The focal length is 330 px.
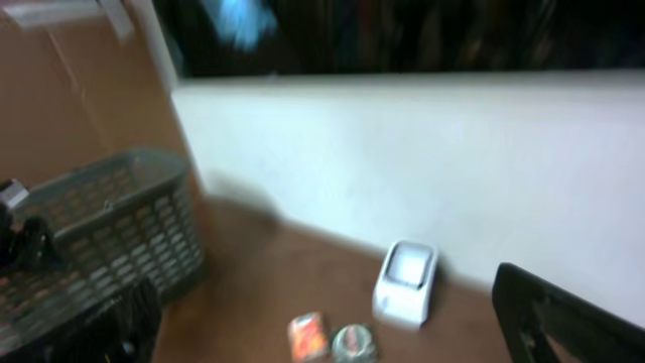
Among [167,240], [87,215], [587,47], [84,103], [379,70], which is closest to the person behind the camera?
[587,47]

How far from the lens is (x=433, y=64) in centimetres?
53.1

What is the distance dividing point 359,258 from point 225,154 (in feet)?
1.657

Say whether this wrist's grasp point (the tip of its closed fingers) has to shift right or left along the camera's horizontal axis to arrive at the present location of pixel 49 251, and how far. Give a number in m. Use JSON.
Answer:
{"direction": "left", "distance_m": 0.413}

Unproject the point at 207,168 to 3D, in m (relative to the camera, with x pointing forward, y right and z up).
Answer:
(1.081, -0.372, 0.037)

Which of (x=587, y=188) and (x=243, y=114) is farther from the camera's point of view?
(x=243, y=114)

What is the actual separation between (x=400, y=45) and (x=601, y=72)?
0.275 metres

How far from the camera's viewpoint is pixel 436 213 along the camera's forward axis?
60.7 cm

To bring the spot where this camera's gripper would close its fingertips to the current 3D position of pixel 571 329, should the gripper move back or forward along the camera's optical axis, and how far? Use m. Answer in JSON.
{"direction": "back", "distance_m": 0.030}

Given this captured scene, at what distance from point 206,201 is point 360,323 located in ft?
2.300

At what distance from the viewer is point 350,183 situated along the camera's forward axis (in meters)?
0.706

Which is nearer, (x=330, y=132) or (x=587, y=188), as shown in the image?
(x=587, y=188)

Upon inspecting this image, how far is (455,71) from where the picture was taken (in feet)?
1.692

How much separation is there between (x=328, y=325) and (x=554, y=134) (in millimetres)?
469

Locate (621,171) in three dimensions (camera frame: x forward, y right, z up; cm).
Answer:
(40.7, 37.9, 1.0)

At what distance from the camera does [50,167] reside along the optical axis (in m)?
0.805

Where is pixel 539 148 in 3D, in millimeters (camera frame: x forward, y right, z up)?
(450, 306, 44)

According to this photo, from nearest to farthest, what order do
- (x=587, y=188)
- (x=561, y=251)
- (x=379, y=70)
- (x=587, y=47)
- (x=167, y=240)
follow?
1. (x=587, y=47)
2. (x=587, y=188)
3. (x=561, y=251)
4. (x=379, y=70)
5. (x=167, y=240)

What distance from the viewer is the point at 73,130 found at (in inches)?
32.71

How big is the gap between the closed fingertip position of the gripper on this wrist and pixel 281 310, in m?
0.593

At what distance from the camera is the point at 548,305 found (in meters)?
0.071

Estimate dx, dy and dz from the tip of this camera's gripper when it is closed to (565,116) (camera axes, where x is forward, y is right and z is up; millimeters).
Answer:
(320, 315, 116)

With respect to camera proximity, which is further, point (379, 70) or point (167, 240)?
point (167, 240)

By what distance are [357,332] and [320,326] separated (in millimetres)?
63

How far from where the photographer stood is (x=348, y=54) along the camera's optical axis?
0.617m

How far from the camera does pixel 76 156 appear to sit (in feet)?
2.766

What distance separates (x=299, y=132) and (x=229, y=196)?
45.5 cm
